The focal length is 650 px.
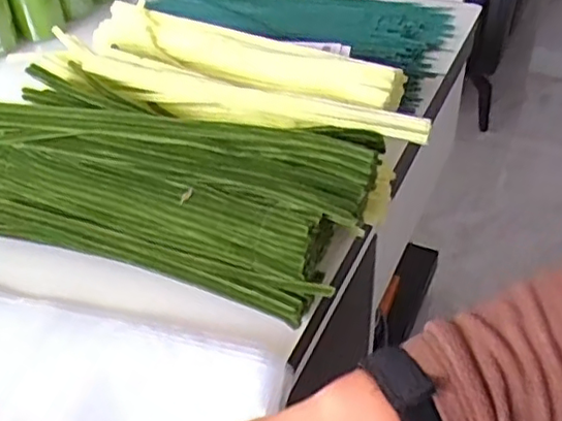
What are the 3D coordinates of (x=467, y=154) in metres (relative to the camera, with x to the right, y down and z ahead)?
(0.446, -0.135, 1.561)

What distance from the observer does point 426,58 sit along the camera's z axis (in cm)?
76.4

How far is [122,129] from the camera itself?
0.508 metres

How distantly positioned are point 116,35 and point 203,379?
1.252 feet

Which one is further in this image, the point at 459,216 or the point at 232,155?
the point at 459,216

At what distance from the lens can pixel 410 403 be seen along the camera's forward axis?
0.298 meters

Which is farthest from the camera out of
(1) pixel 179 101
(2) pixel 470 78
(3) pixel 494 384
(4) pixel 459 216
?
(2) pixel 470 78

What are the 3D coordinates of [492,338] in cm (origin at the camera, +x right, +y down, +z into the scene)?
(10.2, 6.2, 31.5)

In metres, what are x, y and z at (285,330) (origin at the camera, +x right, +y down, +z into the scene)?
(0.003, 0.083, 0.449)

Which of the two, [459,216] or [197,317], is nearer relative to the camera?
[197,317]

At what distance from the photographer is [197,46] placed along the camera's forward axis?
0.623m

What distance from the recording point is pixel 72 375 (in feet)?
1.400

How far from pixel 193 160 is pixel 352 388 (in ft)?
0.766

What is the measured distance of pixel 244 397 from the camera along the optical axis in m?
0.410

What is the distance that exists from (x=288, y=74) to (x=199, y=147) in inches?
5.57

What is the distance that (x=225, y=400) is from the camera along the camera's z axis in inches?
15.99

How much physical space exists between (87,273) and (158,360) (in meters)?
0.123

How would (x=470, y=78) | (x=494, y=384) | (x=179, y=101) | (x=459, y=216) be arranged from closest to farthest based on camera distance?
(x=494, y=384) → (x=179, y=101) → (x=459, y=216) → (x=470, y=78)

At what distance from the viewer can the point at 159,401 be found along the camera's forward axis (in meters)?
0.411

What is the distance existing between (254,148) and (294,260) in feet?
0.294

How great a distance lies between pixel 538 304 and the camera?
1.066 ft

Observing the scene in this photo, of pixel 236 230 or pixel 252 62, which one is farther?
pixel 252 62

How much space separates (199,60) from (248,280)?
252mm
